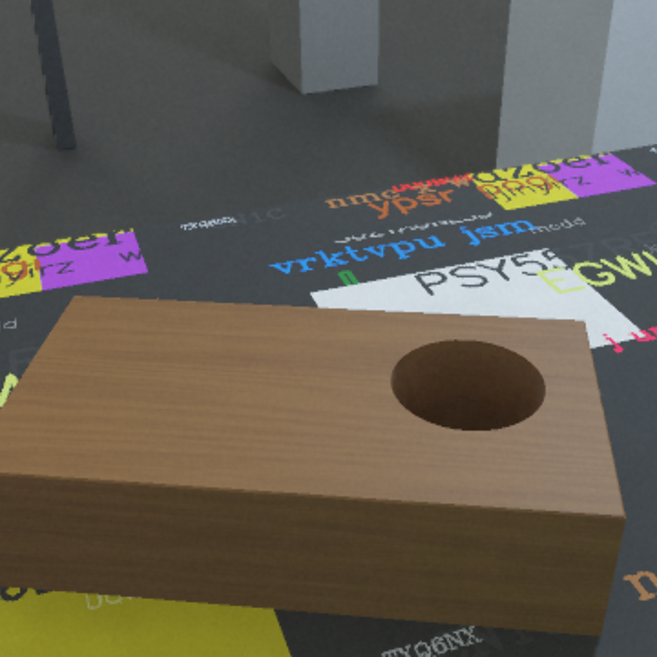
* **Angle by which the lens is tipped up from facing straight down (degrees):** 57 deg
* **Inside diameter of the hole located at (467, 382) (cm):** 4.2 centimeters
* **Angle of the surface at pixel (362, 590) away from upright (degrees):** 0 deg
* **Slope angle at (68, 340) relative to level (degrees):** 0 deg
